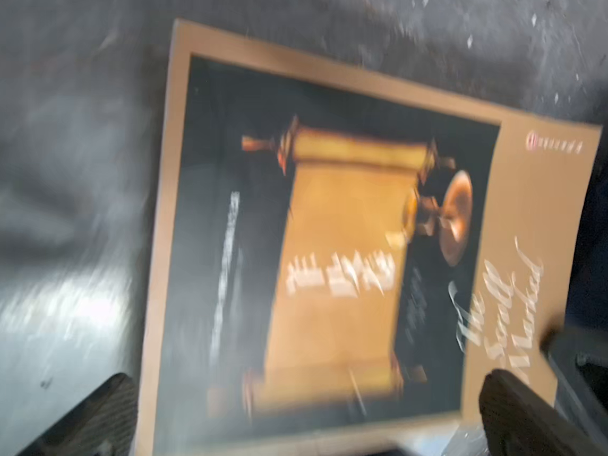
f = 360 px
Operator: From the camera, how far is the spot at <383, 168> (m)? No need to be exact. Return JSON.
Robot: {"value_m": 0.14}
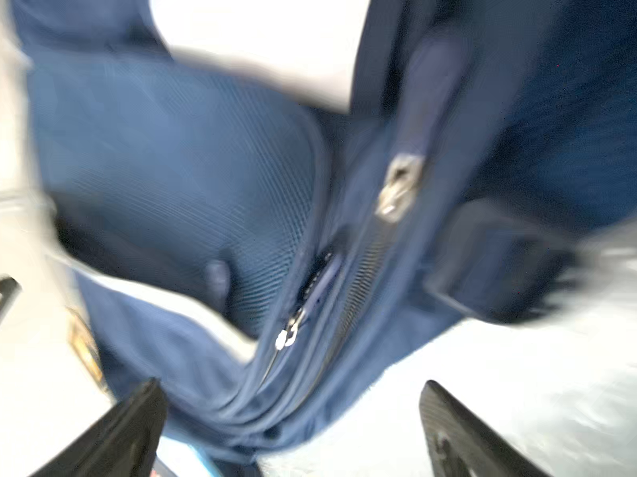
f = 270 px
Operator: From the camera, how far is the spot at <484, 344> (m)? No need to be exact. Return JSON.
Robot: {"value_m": 0.14}
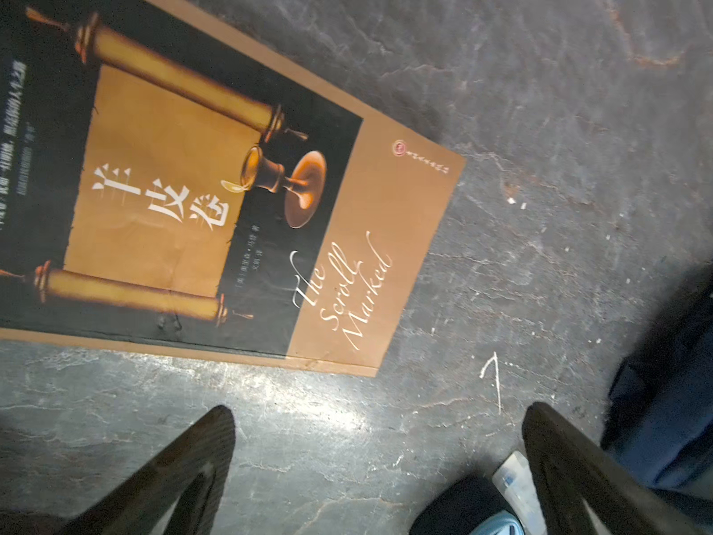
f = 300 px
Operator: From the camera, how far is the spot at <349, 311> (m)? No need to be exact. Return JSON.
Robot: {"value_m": 0.18}
